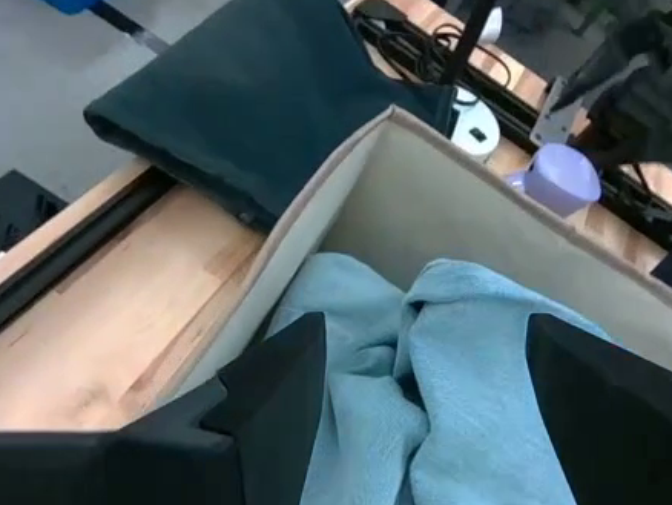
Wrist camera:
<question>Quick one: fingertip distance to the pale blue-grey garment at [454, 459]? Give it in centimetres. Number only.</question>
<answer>13.0</answer>
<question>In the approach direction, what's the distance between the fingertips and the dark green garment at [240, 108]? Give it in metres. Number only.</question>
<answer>0.381</answer>
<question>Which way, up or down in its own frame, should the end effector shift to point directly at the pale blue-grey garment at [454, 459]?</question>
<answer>down</answer>
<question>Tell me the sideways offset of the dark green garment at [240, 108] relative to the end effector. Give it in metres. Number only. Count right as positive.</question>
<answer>-0.144</answer>
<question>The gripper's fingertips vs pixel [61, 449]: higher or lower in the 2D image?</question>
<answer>higher</answer>
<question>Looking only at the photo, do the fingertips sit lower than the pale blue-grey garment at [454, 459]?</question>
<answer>no</answer>
